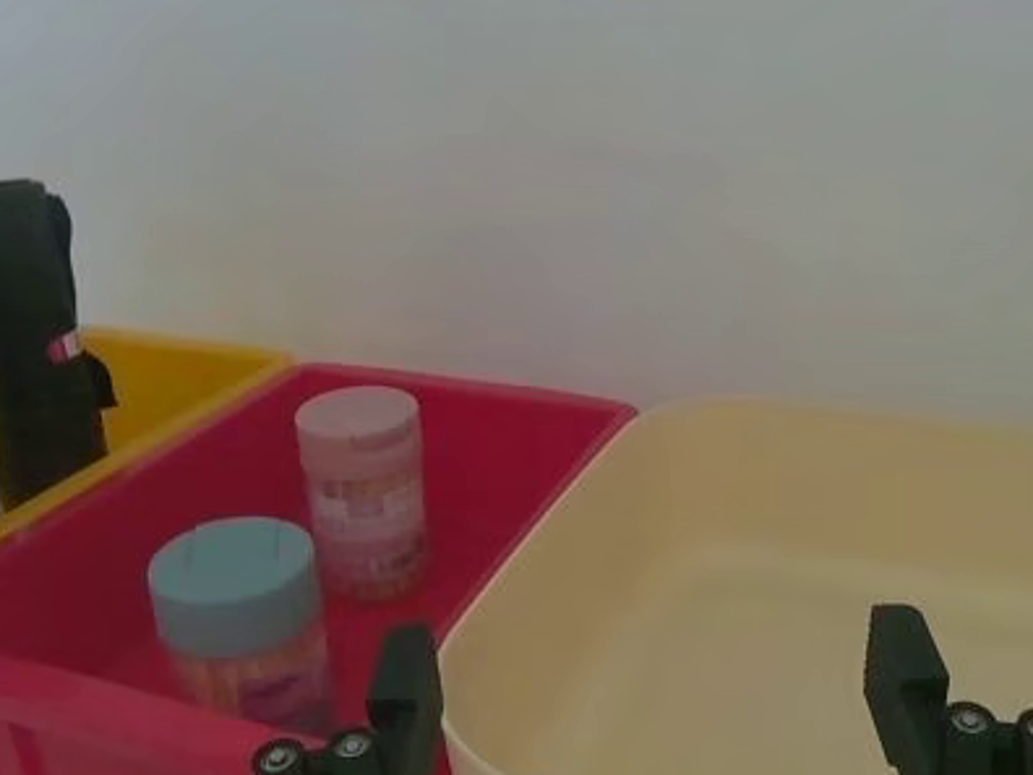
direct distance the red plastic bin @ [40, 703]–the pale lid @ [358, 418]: 164 millimetres.
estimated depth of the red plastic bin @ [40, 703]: 276 millimetres.
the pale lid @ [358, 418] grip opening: 47 millimetres.
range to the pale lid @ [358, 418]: 409 millimetres.
